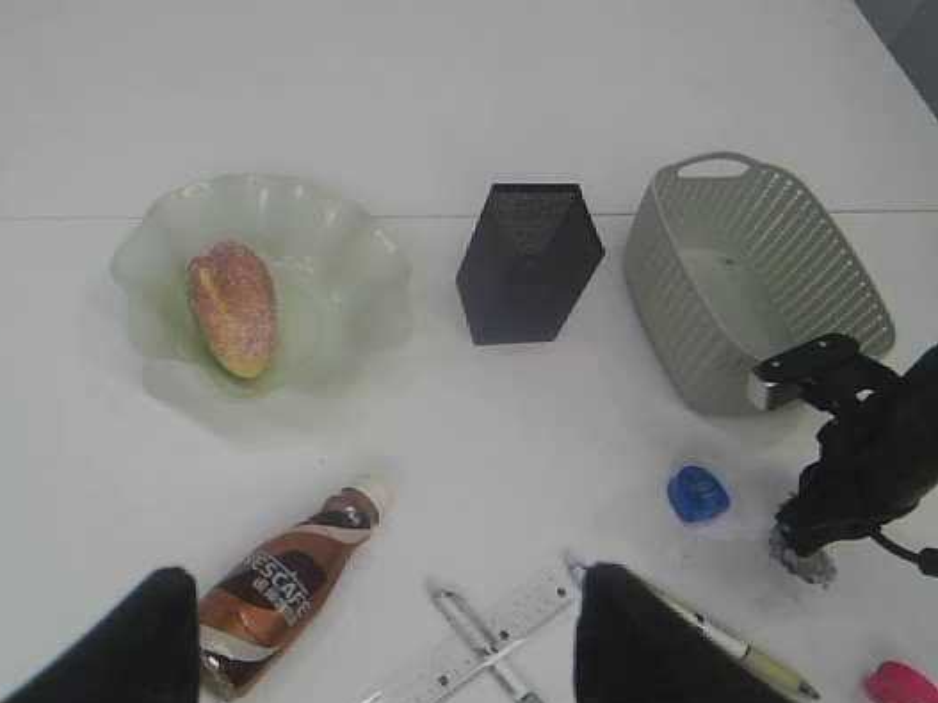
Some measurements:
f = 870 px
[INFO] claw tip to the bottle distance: 399 mm
